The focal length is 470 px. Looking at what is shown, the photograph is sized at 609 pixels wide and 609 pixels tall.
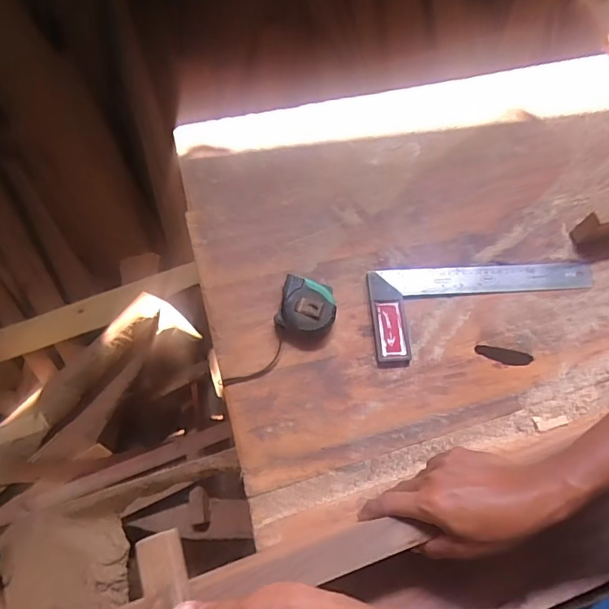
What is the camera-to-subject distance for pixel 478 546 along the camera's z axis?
1.303 ft

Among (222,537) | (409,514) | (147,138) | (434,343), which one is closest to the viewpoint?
(409,514)

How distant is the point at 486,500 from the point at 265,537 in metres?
0.24

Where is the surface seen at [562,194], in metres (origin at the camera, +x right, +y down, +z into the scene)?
(0.373, -0.159, 0.684)

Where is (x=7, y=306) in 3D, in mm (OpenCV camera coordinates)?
(-666, 5, 1060)

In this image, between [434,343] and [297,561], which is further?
[434,343]

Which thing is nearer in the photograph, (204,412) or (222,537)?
(222,537)

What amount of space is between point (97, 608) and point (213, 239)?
2.299ft

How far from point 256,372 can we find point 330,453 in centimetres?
12.8

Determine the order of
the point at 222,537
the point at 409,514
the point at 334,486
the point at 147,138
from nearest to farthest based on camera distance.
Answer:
1. the point at 409,514
2. the point at 334,486
3. the point at 222,537
4. the point at 147,138

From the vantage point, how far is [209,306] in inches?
23.42

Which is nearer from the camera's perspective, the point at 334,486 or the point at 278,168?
the point at 334,486

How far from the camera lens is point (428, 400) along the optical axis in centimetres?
57.1

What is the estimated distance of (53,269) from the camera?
105.1cm

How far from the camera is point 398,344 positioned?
588 millimetres

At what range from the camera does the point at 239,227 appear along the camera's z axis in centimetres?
63.5

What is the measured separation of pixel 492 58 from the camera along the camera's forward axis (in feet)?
5.47

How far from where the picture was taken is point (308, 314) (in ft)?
1.85

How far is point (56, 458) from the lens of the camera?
956 millimetres

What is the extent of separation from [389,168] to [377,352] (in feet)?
0.91

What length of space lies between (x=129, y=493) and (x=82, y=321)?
0.41 m

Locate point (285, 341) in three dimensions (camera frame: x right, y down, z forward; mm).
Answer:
(-23, 45, 581)

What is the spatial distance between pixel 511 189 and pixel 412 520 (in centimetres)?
49.1
